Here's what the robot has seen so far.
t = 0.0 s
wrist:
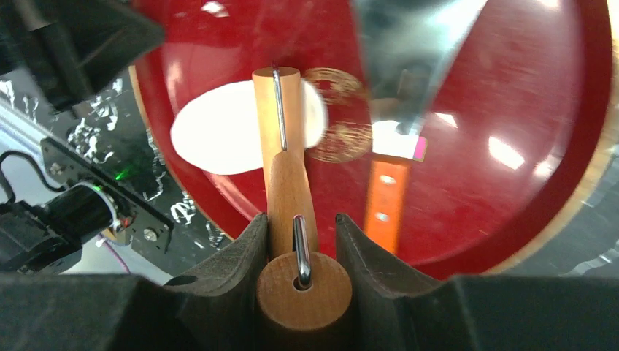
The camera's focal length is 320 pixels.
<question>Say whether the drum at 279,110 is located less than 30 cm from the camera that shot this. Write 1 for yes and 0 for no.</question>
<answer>1</answer>
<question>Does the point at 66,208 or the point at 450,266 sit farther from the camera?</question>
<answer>point at 66,208</answer>
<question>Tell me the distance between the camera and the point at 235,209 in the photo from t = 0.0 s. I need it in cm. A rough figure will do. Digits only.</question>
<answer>30</answer>
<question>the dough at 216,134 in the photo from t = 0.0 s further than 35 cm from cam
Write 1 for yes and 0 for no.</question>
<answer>0</answer>
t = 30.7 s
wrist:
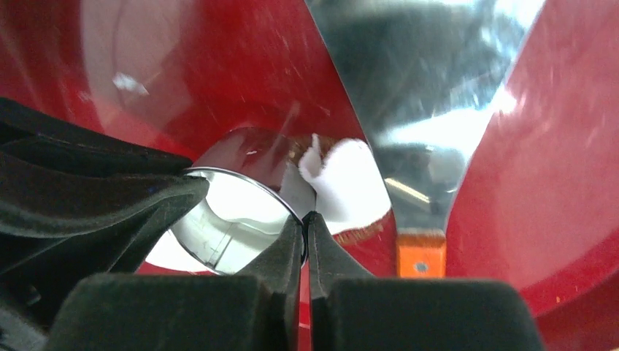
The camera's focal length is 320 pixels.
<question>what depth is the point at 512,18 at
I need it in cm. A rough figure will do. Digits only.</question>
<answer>9</answer>
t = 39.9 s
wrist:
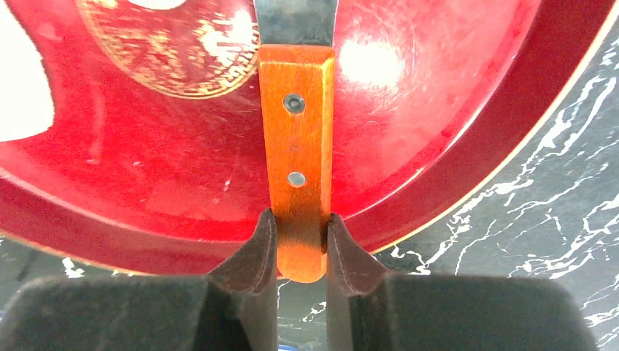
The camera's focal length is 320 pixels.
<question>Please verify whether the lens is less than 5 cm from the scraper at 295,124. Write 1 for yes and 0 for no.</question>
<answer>0</answer>
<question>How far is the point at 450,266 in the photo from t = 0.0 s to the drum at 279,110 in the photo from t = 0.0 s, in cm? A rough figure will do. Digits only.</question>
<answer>17</answer>
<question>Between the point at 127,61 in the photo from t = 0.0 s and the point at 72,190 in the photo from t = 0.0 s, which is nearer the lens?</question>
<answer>point at 127,61 in the photo from t = 0.0 s</answer>
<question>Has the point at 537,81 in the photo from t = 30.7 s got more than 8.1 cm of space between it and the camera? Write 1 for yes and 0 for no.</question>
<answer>1</answer>
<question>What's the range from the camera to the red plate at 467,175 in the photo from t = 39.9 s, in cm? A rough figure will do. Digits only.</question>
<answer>15</answer>
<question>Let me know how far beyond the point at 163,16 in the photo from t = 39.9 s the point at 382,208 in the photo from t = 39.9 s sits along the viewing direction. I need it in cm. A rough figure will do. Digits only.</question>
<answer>6</answer>
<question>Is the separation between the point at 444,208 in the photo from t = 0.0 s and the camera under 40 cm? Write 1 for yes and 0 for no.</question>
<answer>1</answer>
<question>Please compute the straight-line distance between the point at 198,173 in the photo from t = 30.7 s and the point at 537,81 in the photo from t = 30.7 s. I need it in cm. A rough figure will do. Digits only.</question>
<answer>13</answer>
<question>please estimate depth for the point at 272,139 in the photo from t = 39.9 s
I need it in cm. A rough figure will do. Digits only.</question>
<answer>11</answer>
